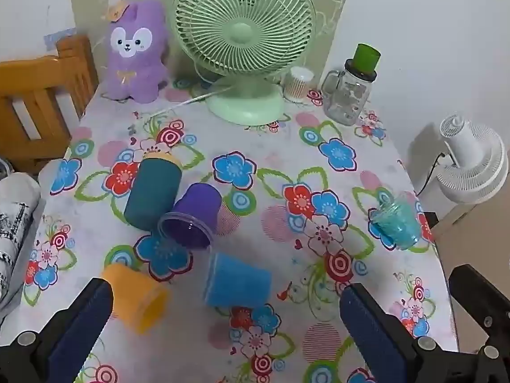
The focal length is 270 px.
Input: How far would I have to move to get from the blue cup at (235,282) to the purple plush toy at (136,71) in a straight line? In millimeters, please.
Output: Approximately 452 millimeters.
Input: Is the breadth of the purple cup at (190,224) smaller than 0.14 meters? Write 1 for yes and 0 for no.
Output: 1
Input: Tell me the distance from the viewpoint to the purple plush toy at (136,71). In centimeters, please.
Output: It's about 49.7 centimeters away.
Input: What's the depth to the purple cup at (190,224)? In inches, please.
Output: 14.1 inches, roughly.
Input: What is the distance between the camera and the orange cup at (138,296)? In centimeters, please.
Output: It's about 27.7 centimeters away.
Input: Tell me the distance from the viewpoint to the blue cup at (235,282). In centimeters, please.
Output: The blue cup at (235,282) sits about 30.4 centimeters away.
